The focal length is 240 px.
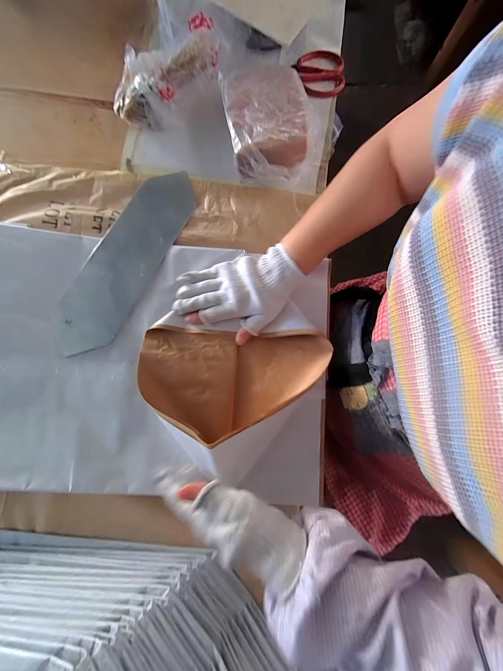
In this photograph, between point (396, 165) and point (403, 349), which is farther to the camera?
point (396, 165)

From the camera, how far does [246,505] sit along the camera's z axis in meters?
0.223

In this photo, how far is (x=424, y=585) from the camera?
0.221m

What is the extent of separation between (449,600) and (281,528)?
15.3 cm

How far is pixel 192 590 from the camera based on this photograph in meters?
0.272

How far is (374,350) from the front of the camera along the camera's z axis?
0.855ft

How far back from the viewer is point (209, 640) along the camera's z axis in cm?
25.0

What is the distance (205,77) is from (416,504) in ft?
2.495

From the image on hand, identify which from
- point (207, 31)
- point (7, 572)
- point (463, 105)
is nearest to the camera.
point (463, 105)

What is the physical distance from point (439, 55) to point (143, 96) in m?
1.330

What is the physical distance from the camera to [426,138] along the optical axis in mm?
256

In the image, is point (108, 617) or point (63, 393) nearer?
point (108, 617)

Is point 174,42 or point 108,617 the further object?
point 174,42

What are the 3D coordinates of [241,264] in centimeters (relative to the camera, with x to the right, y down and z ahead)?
(-1.4, -10.3, 34.4)

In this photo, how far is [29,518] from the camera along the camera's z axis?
31.8 centimetres

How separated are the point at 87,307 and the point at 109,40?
1.778 ft

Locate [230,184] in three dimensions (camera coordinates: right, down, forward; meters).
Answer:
(-0.036, -0.262, 0.411)

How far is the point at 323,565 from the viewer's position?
194mm

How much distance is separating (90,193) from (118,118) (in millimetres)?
148

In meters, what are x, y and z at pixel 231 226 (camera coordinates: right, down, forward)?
(-0.032, -0.179, 0.391)

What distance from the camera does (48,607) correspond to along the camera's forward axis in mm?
249

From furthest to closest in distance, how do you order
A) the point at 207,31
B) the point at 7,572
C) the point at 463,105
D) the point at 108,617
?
the point at 207,31
the point at 7,572
the point at 108,617
the point at 463,105

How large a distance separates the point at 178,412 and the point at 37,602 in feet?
0.765
